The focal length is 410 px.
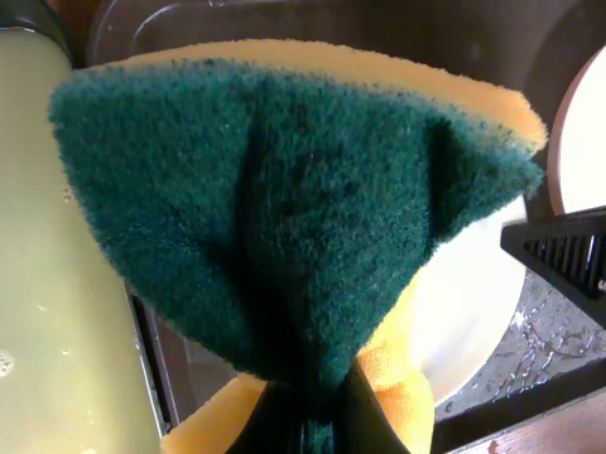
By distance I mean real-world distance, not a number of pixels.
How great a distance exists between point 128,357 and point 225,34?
0.569 feet

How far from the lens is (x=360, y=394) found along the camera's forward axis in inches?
2.90

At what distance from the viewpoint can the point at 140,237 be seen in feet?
0.22

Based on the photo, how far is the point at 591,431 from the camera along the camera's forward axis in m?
0.33

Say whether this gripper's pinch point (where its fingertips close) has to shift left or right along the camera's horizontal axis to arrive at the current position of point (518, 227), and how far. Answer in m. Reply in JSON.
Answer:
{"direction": "right", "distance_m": 0.123}

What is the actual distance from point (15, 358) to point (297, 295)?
0.20 m

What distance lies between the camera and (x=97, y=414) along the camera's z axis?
214 millimetres

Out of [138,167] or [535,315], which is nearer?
[138,167]

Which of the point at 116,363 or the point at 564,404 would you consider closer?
the point at 116,363

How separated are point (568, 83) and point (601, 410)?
26.4cm

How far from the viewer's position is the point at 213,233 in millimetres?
69

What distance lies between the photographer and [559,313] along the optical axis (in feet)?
0.98

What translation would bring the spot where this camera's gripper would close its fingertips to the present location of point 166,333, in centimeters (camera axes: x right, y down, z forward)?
(-7.4, 2.1, 11.9)

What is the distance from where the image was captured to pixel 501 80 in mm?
257

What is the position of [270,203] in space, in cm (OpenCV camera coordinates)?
(-0.5, -0.4, 6.5)

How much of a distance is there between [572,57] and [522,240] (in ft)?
0.46

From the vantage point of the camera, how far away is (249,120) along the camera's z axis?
0.06 meters

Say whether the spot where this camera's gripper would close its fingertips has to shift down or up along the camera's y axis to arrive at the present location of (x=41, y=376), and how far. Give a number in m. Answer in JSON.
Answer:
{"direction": "down", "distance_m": 0.040}

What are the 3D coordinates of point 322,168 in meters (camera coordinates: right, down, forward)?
(0.003, -0.009, 0.063)

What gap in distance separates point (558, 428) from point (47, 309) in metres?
0.36

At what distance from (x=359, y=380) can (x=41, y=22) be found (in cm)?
20.3

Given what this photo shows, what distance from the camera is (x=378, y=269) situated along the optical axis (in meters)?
0.07

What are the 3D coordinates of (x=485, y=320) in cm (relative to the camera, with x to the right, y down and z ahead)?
(12.1, 6.2, 26.6)

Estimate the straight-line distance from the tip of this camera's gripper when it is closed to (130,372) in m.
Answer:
0.16

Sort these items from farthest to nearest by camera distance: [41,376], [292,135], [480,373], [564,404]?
[564,404]
[480,373]
[41,376]
[292,135]

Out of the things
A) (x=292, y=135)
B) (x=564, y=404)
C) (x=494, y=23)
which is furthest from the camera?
(x=564, y=404)

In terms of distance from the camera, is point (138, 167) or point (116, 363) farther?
point (116, 363)
